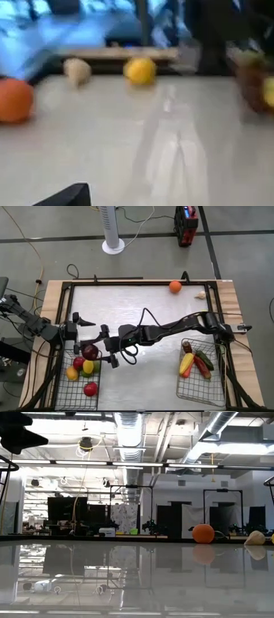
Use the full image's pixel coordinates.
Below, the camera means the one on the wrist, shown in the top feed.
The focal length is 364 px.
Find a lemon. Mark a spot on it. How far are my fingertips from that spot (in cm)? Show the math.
Where the fingertips would meet: pixel (204, 201), depth ≈ 11.0 cm
Lemon: pixel (140, 71), depth ≈ 69.9 cm
Forward = object depth - fingertip depth = 69.9 - 11.0 = 58.9 cm
Right of the fingertips ≈ -7.0 cm
Down from the fingertips ≈ -14.8 cm
Distance = √(forward² + right² + down²) = √(58.9² + (-7.0)² + (-14.8)²) = 61.1 cm
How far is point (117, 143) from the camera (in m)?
0.545
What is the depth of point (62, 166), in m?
0.503
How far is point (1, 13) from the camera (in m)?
4.312
